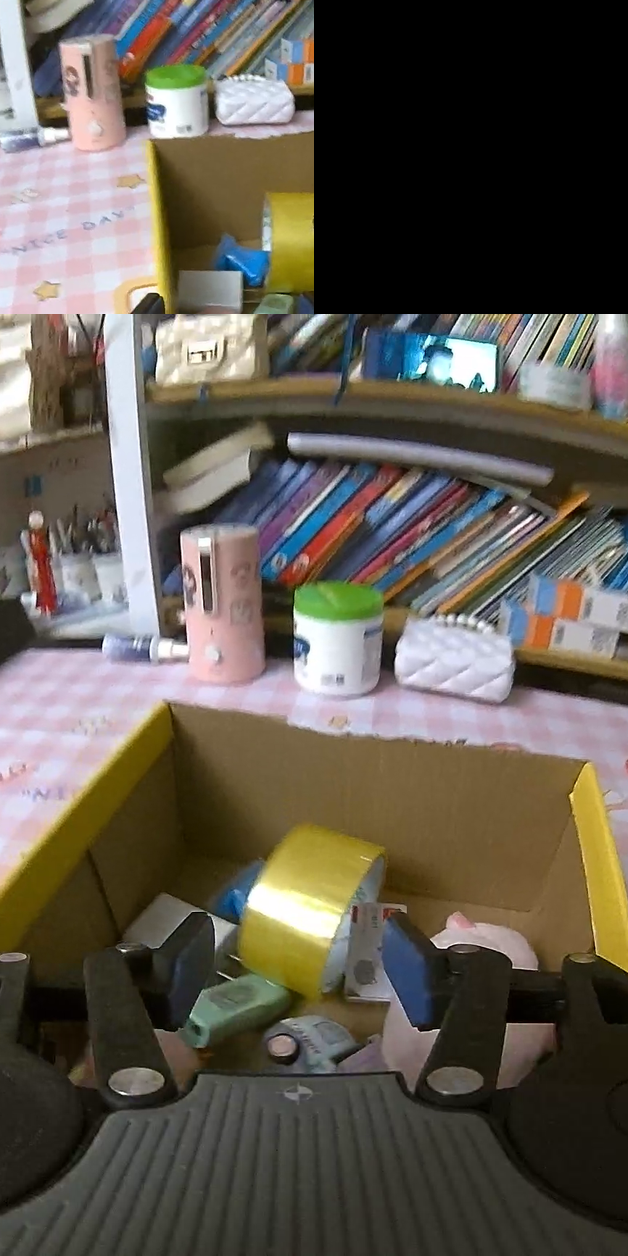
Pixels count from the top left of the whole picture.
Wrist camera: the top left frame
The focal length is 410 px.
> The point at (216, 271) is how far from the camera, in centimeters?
The point at (216, 271) has a depth from the camera of 35.3 cm.
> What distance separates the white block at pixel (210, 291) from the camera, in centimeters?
The white block at pixel (210, 291) appears at a camera distance of 31.3 cm.
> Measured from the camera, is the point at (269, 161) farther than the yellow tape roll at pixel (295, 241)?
yes
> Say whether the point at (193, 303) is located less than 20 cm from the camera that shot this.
no
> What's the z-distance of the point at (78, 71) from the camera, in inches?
The camera is separated from the point at (78, 71) by 23.0 in.
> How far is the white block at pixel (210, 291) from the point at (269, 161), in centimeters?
The distance separating the white block at pixel (210, 291) and the point at (269, 161) is roughly 13.0 cm.
